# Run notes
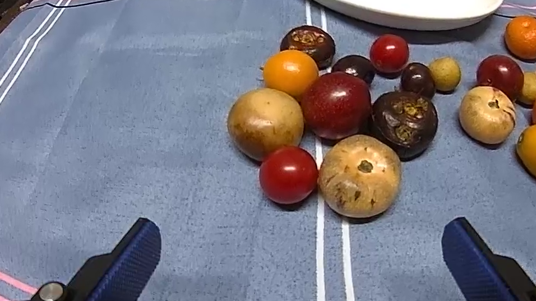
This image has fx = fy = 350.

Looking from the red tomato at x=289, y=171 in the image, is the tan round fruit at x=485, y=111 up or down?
Up
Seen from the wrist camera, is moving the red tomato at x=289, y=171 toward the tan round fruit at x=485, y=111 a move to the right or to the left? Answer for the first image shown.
Right
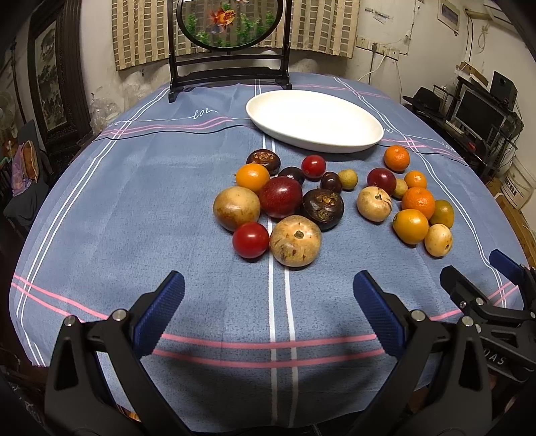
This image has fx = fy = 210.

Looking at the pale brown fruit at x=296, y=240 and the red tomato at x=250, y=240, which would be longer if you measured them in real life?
The pale brown fruit
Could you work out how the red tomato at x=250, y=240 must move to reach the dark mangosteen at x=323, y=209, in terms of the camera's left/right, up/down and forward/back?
Right: 6.7 cm, up: 2.5 cm, forward: 3.0 cm
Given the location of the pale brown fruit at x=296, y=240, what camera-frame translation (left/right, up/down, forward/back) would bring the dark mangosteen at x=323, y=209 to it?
Left: 3.1 cm, down: 2.5 cm, back: 3.2 cm
